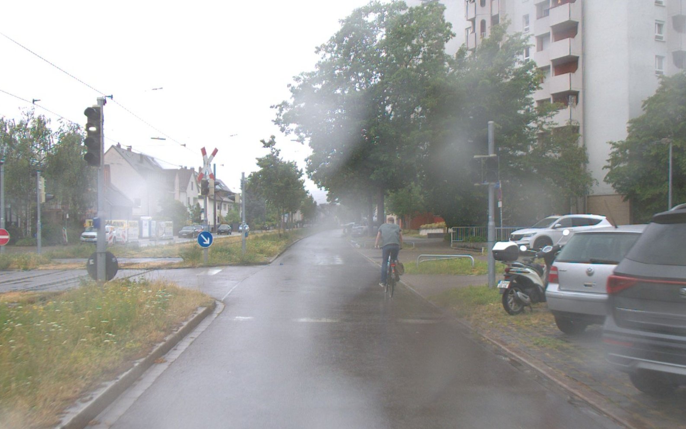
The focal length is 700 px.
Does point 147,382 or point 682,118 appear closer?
point 147,382

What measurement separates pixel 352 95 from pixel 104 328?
1293 inches

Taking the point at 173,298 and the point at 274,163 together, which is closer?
the point at 173,298

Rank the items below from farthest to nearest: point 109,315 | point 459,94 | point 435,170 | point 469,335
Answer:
1. point 435,170
2. point 459,94
3. point 469,335
4. point 109,315

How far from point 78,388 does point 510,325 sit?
6.84 meters

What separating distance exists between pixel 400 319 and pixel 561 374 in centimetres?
807

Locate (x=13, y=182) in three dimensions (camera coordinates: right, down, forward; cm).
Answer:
(-2301, -212, 4809)

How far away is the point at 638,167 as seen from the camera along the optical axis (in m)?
51.8

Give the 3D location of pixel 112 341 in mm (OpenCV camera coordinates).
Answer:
(-2661, 1397, 7956)

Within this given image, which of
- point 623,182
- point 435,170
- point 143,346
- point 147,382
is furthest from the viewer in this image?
point 623,182

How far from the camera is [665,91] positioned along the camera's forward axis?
51611 mm

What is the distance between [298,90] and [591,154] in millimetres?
26948

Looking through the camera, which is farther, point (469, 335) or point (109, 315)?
point (469, 335)

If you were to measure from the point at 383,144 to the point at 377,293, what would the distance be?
3030 centimetres

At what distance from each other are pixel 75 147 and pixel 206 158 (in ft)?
95.1

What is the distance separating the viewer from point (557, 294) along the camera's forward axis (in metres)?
9.28

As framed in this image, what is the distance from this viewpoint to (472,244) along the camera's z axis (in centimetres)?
4248

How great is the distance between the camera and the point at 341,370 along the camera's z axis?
7.51m

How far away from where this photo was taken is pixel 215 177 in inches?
1026

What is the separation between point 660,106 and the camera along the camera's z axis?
1920 inches

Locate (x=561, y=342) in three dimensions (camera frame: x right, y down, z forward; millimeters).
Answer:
(2818, 1581, 9089)

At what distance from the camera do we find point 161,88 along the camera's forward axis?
25.3m

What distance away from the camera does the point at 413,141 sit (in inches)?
1713
